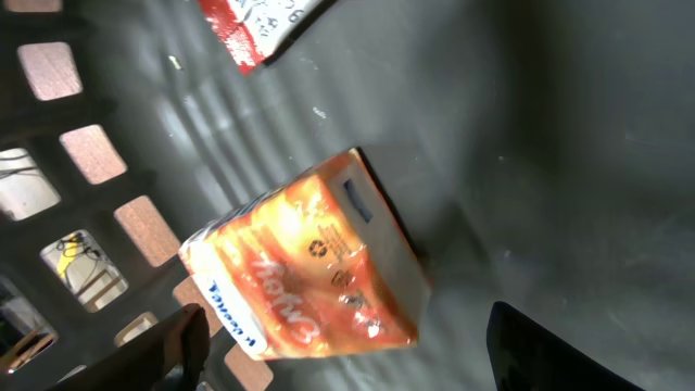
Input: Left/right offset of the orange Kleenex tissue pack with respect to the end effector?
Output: left: 1.2 cm
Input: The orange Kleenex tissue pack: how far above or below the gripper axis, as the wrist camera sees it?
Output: up: 1.2 cm
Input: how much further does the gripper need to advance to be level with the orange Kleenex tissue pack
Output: about 0.8 cm
